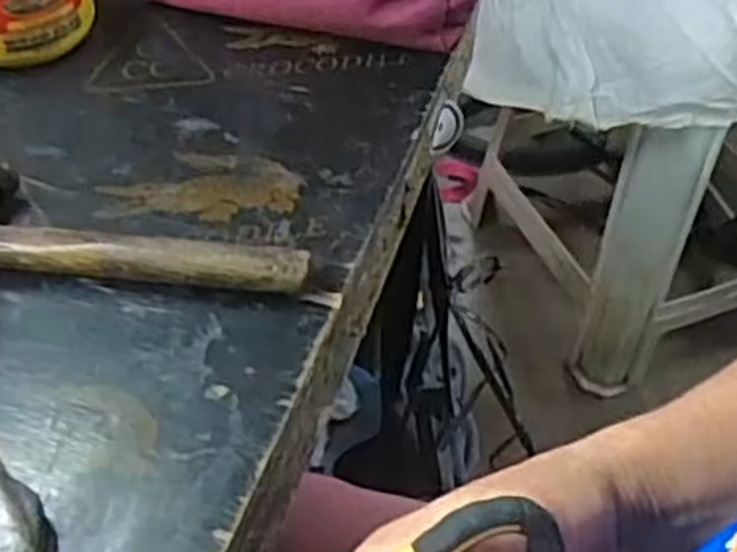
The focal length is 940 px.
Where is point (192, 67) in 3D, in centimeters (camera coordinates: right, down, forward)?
(-11.2, -13.4, 59.5)

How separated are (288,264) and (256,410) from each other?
73mm

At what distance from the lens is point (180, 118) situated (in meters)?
0.562

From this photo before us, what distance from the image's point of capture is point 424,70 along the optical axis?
603mm

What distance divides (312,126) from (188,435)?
0.710ft

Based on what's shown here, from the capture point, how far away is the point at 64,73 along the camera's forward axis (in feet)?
1.932

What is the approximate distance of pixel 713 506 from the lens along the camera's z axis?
13.47 inches

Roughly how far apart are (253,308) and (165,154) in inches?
5.04

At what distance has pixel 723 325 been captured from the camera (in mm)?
1306

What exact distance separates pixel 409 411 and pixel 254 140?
0.348 metres

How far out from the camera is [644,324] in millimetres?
1246

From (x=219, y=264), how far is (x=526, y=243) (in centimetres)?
105.2

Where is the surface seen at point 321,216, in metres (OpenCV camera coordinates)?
(-0.025, -0.033, 0.508)

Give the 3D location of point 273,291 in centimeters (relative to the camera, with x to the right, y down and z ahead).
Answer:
(-4.6, 0.6, 46.4)

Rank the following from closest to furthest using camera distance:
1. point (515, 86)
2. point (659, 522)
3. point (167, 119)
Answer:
point (659, 522)
point (167, 119)
point (515, 86)

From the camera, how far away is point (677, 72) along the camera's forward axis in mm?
983

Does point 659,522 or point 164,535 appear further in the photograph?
point 164,535

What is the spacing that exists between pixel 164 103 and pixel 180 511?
0.272 metres

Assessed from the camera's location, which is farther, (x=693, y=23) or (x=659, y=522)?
(x=693, y=23)

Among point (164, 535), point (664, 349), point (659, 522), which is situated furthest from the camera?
point (664, 349)

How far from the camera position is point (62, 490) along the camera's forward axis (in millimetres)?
401

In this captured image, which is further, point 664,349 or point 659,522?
point 664,349

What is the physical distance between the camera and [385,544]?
313 mm
